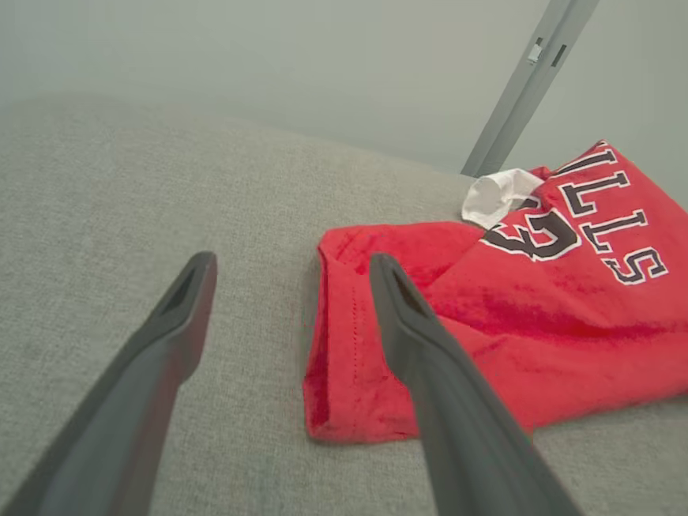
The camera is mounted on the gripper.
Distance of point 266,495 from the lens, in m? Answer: 0.153
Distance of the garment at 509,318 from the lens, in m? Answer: 0.250
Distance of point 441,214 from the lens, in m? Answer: 0.350
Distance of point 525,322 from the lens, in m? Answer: 0.252
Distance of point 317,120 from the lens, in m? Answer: 0.710
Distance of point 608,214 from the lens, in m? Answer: 0.312
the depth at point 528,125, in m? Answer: 0.743
